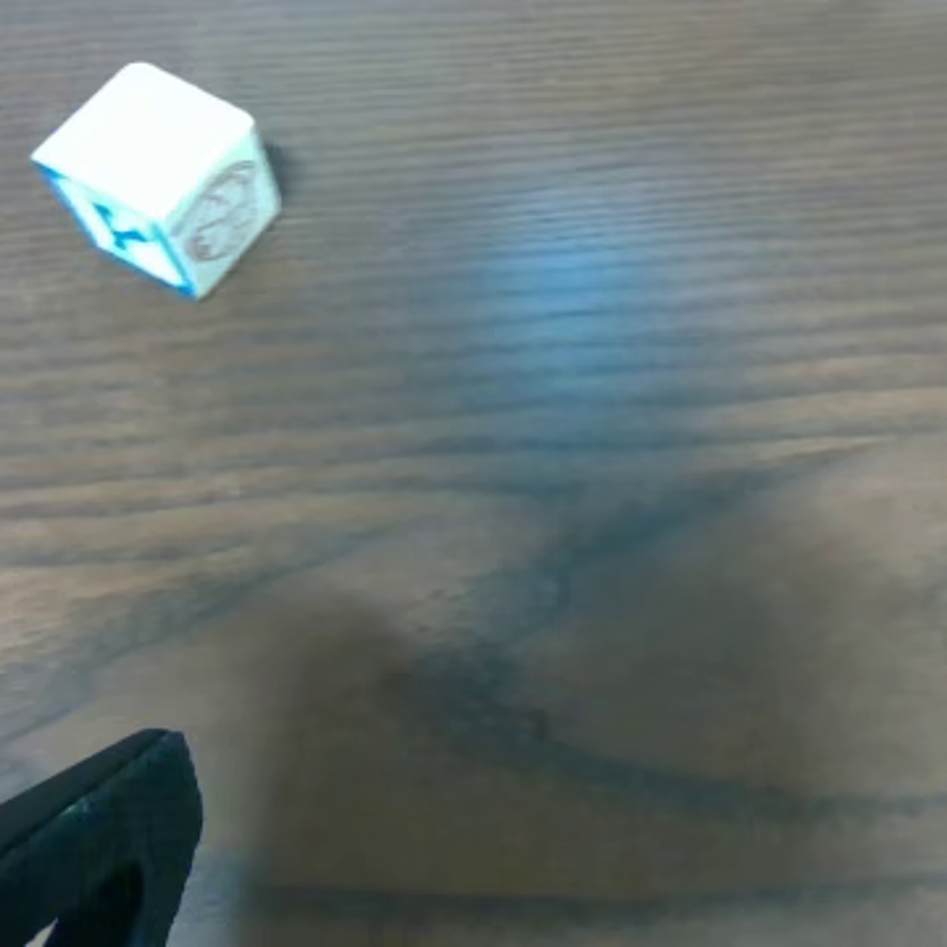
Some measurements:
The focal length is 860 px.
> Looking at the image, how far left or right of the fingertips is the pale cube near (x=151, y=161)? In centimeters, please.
8.4 cm to the left
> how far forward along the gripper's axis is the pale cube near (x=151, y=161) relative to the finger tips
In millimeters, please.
105 mm
